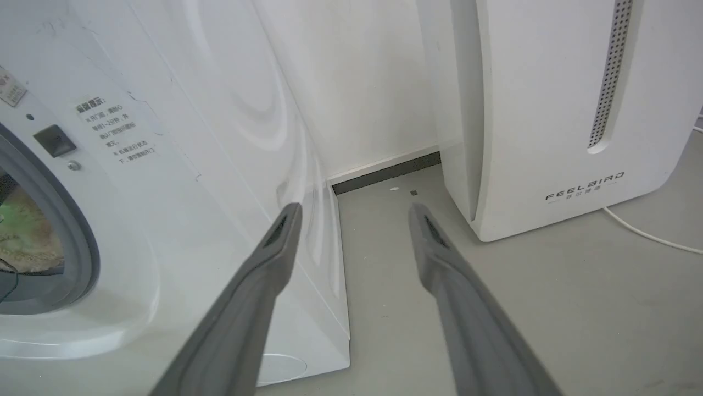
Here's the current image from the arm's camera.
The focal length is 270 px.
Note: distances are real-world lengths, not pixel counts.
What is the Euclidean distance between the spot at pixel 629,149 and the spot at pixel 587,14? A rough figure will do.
27 centimeters
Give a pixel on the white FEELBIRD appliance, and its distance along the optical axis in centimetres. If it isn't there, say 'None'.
549,110, 38 centimeters
